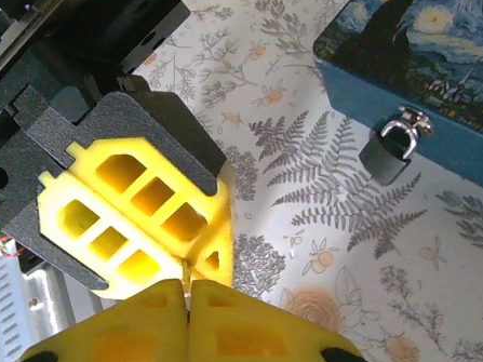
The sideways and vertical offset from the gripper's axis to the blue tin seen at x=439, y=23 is 17.0 centimetres to the right and 2.6 centimetres up.
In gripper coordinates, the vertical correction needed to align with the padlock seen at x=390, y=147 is 5.9 centimetres down.
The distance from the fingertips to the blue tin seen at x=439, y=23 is 27.3 centimetres.
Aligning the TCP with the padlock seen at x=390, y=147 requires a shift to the right.
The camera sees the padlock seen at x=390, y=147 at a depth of 29.8 centimetres.
